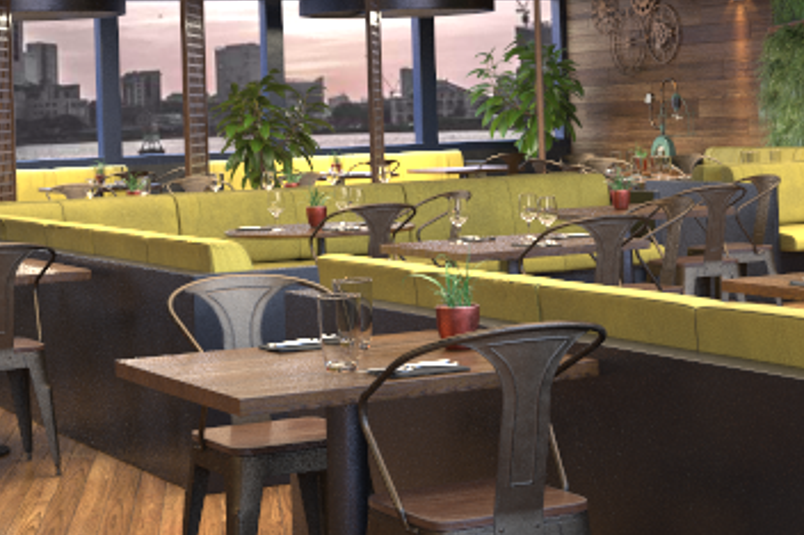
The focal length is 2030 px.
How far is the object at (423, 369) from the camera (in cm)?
469.6
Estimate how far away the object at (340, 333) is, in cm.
475.2
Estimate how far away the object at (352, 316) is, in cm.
517.6
